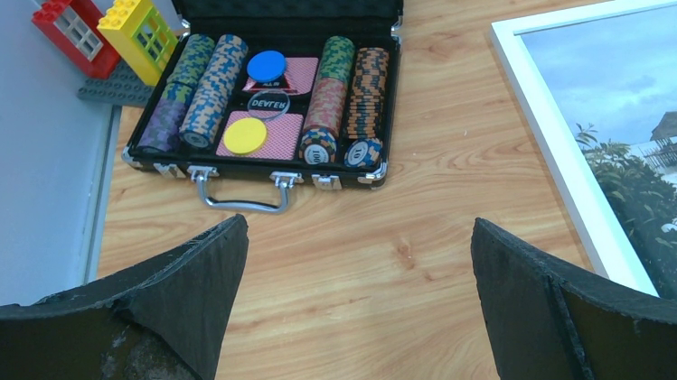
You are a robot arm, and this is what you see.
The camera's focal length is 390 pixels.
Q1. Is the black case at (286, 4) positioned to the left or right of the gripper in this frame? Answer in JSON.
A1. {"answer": "left"}

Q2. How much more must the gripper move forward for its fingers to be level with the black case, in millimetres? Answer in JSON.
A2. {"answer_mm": 406}

